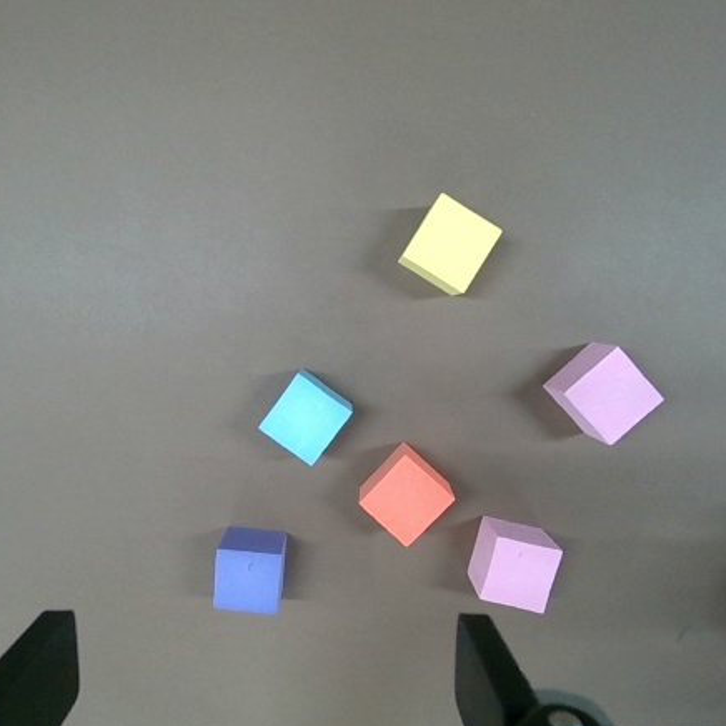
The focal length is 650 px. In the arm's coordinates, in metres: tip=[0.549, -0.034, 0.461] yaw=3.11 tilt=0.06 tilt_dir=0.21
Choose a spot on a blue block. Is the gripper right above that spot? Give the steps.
Blue block: pixel (307, 417)
Going straight down, the gripper lands at: (322, 429)
Error right in the picture ≈ -0.013 m
Error up in the picture ≈ 0.012 m
Picture right, in the arm's axes = (cos(yaw), sin(yaw)) = (cos(3.11), sin(3.11)) = (-1.000, 0.032)
Picture up, in the arm's axes = (-sin(yaw), cos(yaw)) = (-0.032, -1.000)
Move = error right · picture right + error up · picture up = -0.013 · (-1.000, 0.032) + 0.012 · (-0.032, -1.000) = (0.013, -0.012) m
New position = tip + move = (0.549, -0.034) + (0.013, -0.012) = (0.562, -0.046) m
Length of the move = √(0.013² + (-0.012)²) = 0.018 m
Lined up (within 0.02 m)? 0.018 < 0.02, so yes
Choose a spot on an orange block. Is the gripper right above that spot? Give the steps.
Orange block: pixel (407, 495)
Going straight down, the gripper lands at: (322, 429)
Error right in the picture ≈ 0.074 m
Error up in the picture ≈ -0.059 m
Picture right, in the arm's axes = (cos(yaw), sin(yaw)) = (cos(3.11), sin(3.11)) = (-1.000, 0.032)
Picture up, in the arm's axes = (-sin(yaw), cos(yaw)) = (-0.032, -1.000)
Move = error right · picture right + error up · picture up = 0.074 · (-1.000, 0.032) + (-0.059) · (-0.032, -1.000) = (-0.072, 0.061) m
New position = tip + move = (0.549, -0.034) + (-0.072, 0.061) = (0.477, 0.027) m
Length of the move = √((-0.072)² + 0.061²) = 0.094 m
Lined up (within 0.02 m)? 0.094 ≥ 0.02, so no
